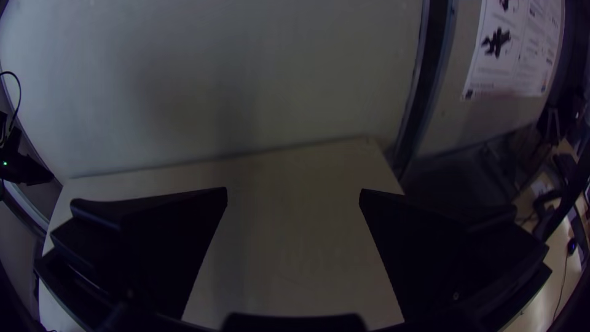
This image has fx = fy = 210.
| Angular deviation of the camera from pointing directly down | 41 deg |
